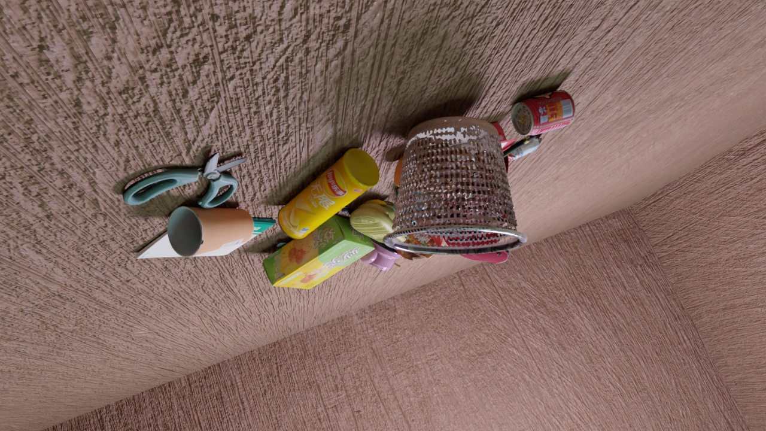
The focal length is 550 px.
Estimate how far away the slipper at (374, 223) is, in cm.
122.4
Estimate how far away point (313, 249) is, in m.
1.223
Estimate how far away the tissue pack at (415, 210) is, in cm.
122.7
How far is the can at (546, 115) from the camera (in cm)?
97.7
